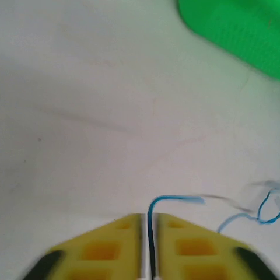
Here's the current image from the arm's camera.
you're the gripper. is the small looped snarl at (270, 207) less than 5 inches from your fingertips? no
